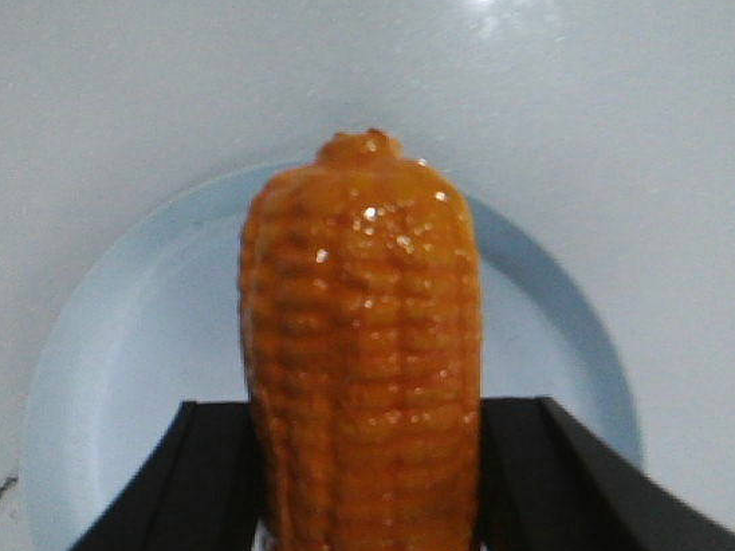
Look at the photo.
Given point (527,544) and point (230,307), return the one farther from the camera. That's point (230,307).
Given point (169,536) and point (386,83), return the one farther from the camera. That's point (386,83).
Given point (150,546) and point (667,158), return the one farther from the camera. That's point (667,158).
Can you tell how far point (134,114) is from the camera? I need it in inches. Estimated at 8.7 inches.
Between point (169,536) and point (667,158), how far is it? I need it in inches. Approximately 8.0 inches.
